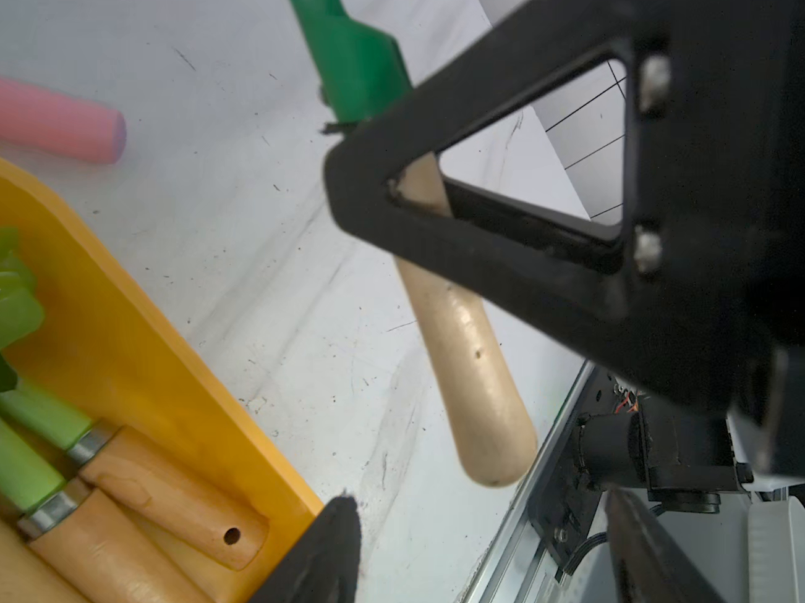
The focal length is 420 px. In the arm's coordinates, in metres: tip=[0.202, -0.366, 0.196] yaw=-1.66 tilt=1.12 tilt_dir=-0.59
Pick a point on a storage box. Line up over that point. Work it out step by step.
Storage box: at (117, 312)
Spot straight below the gripper: (256, 495)
Error right in the image ≈ -0.066 m
Error up in the image ≈ 0.059 m
Image right, in the arm's axes = (cos(yaw), sin(yaw)) = (cos(-1.66), sin(-1.66)) = (-0.089, -0.996)
Image up, in the arm's axes = (-sin(yaw), cos(yaw)) = (0.996, -0.089)
Move = error right × image right + error up × image up = -0.066 × (-0.089, -0.996) + 0.059 × (0.996, -0.089) = (0.065, 0.060) m
New position = tip + move = (0.202, -0.366) + (0.065, 0.060) = (0.267, -0.306) m
Length of the move = √(0.065² + 0.060²) = 0.088 m
Lined up before the move (within 0.02 m)? 0.088 ≥ 0.02, so no
